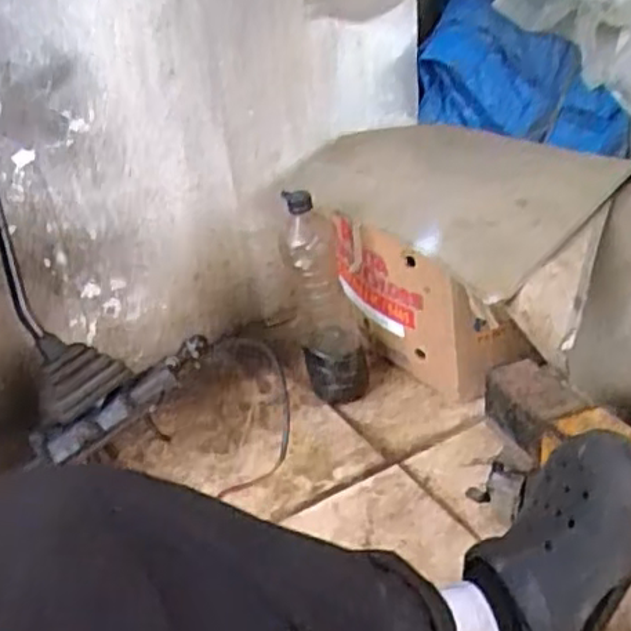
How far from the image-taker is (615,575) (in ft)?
2.18

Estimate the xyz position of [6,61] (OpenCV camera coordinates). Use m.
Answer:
(-0.390, -0.320, 1.009)

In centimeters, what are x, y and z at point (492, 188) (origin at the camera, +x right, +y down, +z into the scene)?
(22.9, -16.5, 104.1)

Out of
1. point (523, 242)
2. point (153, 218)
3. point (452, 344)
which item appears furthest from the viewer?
point (153, 218)

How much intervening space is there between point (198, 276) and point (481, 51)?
55.5 centimetres

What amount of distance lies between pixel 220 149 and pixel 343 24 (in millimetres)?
287

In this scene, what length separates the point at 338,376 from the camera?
110.8 cm

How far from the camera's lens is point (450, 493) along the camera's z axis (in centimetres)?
96.7

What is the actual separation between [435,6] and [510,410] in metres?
0.74

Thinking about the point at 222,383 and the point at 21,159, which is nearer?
the point at 21,159

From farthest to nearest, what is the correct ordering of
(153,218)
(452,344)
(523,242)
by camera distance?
1. (153,218)
2. (452,344)
3. (523,242)

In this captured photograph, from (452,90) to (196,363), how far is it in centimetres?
58.1

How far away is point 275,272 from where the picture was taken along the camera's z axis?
4.180 ft

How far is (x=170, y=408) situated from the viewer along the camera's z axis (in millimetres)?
1130

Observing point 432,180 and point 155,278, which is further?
point 155,278

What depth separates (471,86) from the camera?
1.25 m

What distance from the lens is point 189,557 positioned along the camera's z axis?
17.38 inches

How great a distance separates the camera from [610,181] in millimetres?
1004

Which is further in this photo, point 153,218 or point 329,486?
point 153,218

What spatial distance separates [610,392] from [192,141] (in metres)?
0.67

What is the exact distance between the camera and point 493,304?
0.95 m

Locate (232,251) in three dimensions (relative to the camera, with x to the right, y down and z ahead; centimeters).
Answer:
(-13.0, -9.9, 125.8)

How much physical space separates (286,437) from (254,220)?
0.37 meters
